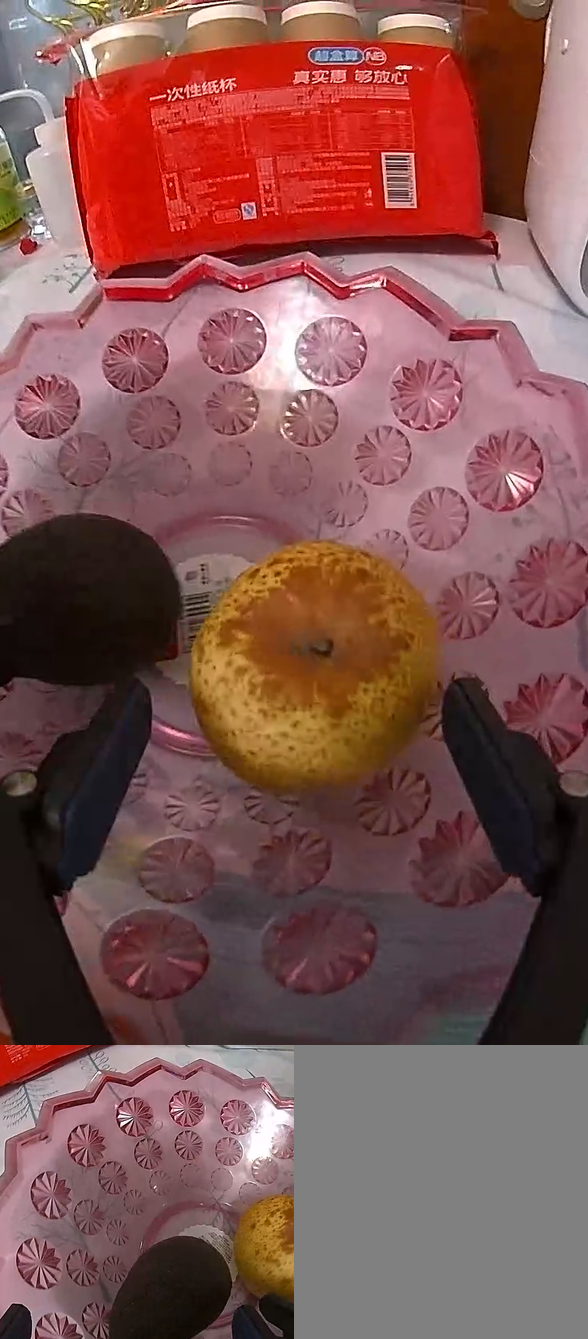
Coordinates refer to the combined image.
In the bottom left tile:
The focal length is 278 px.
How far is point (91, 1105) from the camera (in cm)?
17.3
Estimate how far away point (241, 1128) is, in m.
0.203
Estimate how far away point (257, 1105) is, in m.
0.192
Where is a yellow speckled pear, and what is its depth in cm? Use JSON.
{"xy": [281, 1246], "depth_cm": 14.2}
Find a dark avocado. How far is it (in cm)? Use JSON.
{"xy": [171, 1295], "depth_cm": 13.2}
